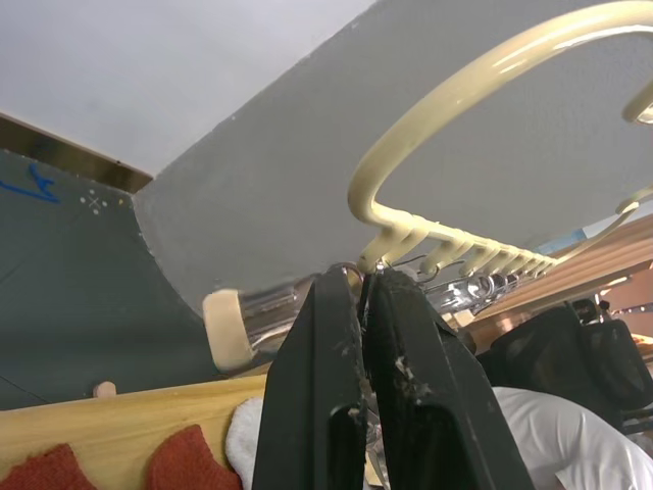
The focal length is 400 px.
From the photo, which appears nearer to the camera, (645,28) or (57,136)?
(645,28)

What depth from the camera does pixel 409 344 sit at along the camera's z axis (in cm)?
6.7

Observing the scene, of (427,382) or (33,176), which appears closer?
(427,382)

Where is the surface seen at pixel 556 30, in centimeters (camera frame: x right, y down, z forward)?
(3.8, -3.5, 6.5)

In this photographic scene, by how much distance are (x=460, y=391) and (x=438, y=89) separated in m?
0.049

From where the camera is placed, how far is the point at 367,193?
0.083 metres

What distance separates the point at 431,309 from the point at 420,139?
0.032 m

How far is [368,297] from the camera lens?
3.42 inches

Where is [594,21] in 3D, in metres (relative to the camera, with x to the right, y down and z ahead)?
(0.043, -0.035, 0.063)

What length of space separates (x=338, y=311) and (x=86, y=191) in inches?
45.76

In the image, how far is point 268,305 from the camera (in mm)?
100

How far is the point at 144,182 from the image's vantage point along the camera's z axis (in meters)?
1.126

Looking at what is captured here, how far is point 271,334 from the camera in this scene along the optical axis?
0.100 m

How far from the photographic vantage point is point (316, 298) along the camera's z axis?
7.9cm

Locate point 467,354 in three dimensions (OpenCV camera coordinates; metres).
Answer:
(0.025, 0.020, 0.070)

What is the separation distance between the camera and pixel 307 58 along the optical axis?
0.901 meters

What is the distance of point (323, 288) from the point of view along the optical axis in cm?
8.2

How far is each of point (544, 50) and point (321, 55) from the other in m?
0.907

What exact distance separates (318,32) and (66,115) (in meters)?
0.575

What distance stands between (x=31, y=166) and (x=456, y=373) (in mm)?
1151
